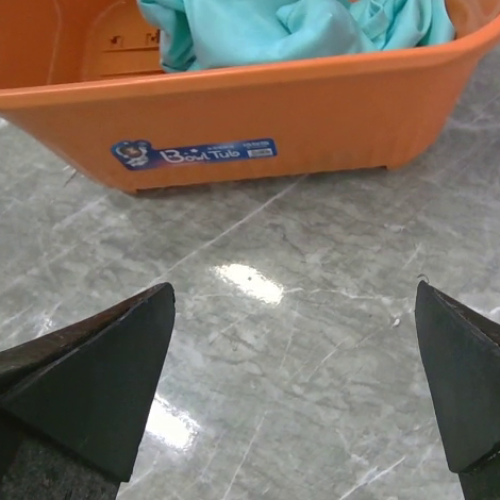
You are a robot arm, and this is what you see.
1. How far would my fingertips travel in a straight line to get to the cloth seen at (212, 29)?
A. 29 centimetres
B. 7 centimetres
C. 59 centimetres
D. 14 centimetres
A. 29 centimetres
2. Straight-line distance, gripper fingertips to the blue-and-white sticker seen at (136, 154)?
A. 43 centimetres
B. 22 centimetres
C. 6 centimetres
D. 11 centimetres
B. 22 centimetres
